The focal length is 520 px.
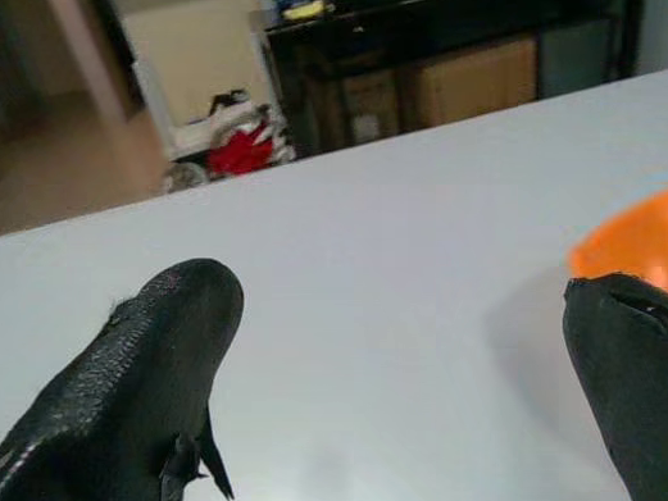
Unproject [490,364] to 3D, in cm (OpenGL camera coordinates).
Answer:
(8.6, -6.3, -28.6)

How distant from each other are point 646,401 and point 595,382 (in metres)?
0.015

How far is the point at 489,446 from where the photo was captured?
0.245 metres

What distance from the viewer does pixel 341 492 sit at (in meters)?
0.242

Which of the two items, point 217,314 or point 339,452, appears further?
point 339,452

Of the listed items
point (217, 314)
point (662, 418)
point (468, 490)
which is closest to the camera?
point (662, 418)

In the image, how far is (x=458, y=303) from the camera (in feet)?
1.095

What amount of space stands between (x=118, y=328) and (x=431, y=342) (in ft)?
0.835

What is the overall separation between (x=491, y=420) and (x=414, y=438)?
39mm

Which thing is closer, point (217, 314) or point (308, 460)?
point (217, 314)

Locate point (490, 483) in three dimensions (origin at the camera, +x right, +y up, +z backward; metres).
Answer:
(0.069, -0.104, -0.230)

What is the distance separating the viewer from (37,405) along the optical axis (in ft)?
0.207

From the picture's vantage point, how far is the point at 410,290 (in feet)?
1.166

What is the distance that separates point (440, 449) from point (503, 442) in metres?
0.030

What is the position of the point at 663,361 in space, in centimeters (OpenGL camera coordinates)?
(4.6, -1.6, -7.1)

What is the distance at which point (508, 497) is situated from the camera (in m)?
0.223

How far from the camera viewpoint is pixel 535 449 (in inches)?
9.40

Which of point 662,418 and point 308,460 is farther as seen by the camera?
point 308,460

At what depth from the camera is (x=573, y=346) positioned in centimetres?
9.9

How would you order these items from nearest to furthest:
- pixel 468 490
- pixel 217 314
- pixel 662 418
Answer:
pixel 662 418 < pixel 217 314 < pixel 468 490

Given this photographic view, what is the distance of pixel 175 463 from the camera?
0.242ft

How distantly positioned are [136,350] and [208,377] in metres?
0.021

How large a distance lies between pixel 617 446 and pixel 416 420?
190 mm
